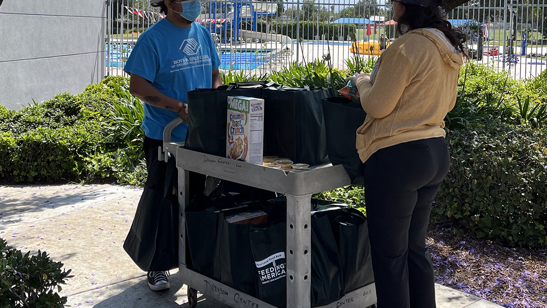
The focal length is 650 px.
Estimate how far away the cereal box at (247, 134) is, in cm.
328.3
